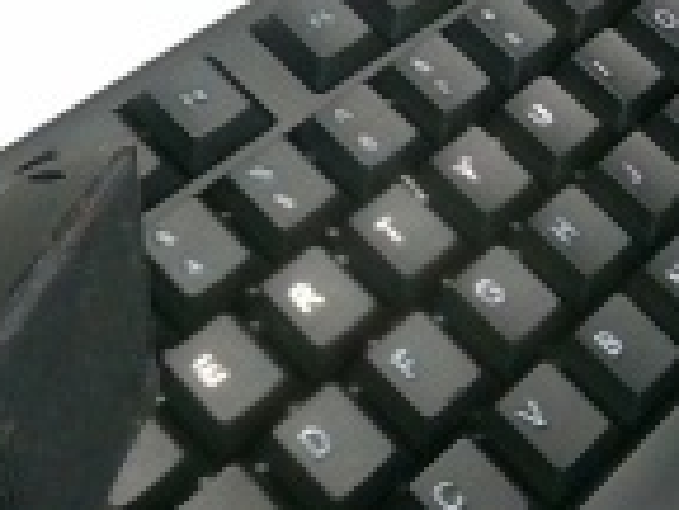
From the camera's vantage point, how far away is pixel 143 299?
11.6 cm

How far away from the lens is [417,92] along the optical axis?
7.16 inches

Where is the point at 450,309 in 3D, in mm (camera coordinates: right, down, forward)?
(18, 9, 163)

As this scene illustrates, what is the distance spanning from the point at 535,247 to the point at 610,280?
14 millimetres

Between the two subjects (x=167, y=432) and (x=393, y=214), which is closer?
(x=167, y=432)

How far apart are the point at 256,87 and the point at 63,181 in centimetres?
8.3

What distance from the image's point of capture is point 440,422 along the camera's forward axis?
153 millimetres

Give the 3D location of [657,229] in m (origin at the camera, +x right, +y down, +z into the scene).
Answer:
(0.055, -0.004, 0.175)

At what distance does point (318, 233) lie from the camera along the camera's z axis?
0.553 ft

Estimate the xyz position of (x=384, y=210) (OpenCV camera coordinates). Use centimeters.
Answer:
(0.8, -0.7, 16.8)

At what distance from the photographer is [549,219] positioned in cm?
17.1

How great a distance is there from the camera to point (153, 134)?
175 mm

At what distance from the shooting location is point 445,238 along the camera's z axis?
0.166 m

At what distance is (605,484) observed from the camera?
5.95 inches

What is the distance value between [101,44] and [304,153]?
0.056m

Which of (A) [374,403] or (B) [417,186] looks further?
(B) [417,186]

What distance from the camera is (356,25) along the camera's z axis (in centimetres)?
18.7

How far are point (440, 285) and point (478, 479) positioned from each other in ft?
0.113

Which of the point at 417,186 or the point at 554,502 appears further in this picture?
the point at 417,186

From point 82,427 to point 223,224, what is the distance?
0.073m
